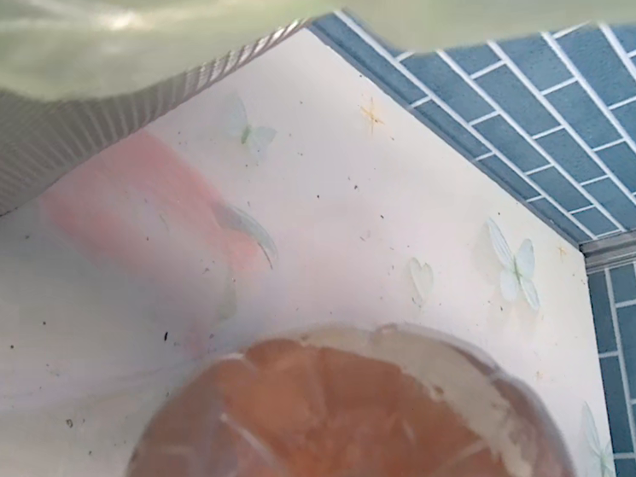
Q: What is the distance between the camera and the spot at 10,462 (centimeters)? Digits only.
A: 24.3
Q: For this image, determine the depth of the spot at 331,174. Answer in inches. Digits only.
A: 17.2
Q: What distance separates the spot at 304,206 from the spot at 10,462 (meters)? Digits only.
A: 0.224
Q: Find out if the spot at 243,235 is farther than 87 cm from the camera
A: No
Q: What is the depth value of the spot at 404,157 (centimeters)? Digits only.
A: 51.8
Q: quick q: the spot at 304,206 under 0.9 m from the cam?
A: Yes
